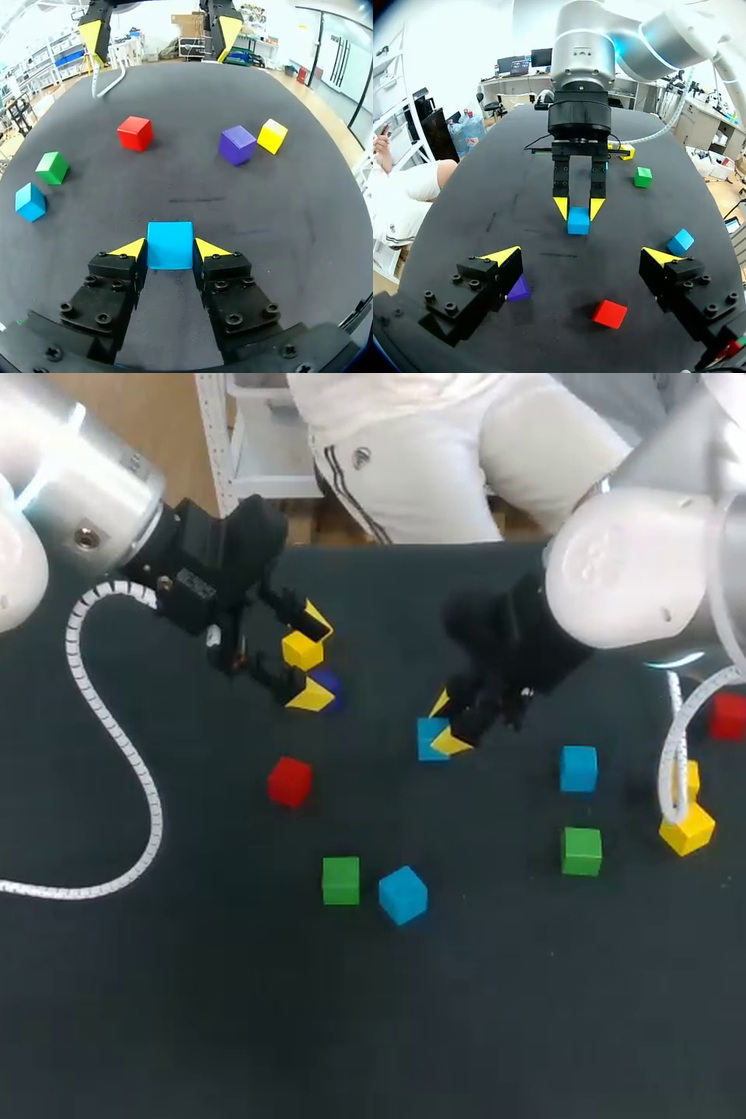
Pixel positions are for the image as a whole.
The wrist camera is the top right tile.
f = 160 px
- Which is more close to camera, the point at 558,236 or the point at 545,291?
= point at 545,291
- What's the distance between the blue cube seen at 578,220 and the point at 534,57? Use inches.
= 120.3
- Which has the larger distance to the camera, the blue cube seen at 578,220 or the point at 664,117?
= point at 664,117
- How far away from the viewer does the point at 685,107 sit? Use inches.
= 55.7
